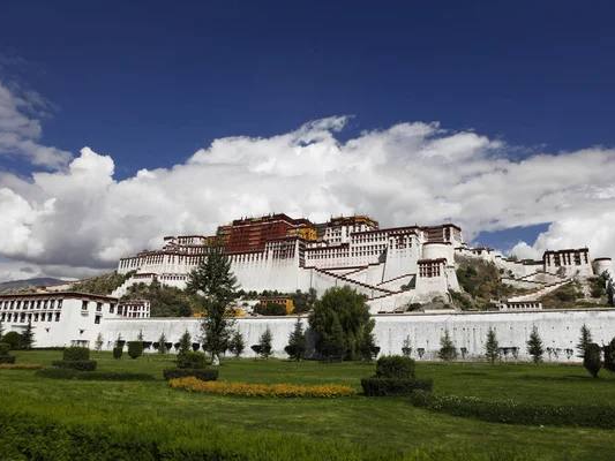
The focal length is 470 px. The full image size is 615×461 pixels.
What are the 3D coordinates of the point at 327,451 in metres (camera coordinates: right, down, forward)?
(0.23, 2.58, 5.43)

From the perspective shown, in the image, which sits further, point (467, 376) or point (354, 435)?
point (467, 376)

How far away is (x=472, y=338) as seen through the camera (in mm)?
40818

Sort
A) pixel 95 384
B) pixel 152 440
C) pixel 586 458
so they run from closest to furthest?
pixel 152 440, pixel 586 458, pixel 95 384

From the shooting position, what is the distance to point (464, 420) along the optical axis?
10.9m

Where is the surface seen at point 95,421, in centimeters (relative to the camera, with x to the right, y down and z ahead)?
(-313, 282, 696)

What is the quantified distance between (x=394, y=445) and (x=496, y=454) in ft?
9.63

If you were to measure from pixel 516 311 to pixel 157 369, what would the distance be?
1172 inches

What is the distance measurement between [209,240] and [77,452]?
104ft

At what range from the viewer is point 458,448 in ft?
25.5

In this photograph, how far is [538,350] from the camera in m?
35.2

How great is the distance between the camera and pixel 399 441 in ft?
27.4

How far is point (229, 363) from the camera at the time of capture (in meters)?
34.0

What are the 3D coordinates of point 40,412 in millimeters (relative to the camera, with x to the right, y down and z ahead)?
(-4219, 2883, 7499)

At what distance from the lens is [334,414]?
443 inches

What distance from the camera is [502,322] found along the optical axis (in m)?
40.1

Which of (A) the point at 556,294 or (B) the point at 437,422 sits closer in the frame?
(B) the point at 437,422

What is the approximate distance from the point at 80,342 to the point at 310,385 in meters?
48.8

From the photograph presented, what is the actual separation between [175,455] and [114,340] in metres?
59.2

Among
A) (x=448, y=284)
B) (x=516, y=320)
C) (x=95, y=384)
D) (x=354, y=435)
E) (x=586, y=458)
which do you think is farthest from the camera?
(x=448, y=284)

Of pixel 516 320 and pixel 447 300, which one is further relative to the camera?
pixel 447 300

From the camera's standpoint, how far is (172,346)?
181 ft

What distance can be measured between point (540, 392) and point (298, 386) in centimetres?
803
